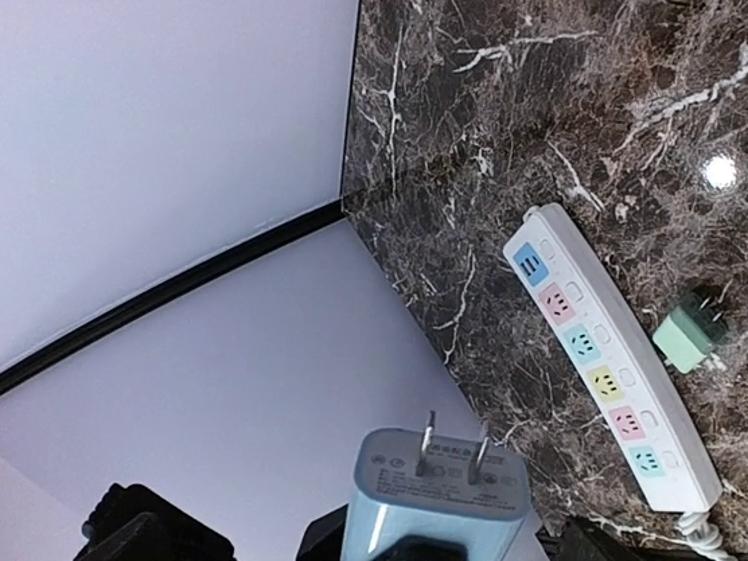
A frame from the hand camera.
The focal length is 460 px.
If the gripper always grabs whichever remaining object is closest to the camera, would it grab the long strip earlier than the plug? Answer: No
With col = int(2 * x / width), which index would the long strip get, column 0 or column 1? Answer: Column 1
Is it correct to say that the plug sits nearer to the camera than the long strip? Answer: Yes
To move the long strip toward the middle of the image, do I slide it left or right? Answer: Left
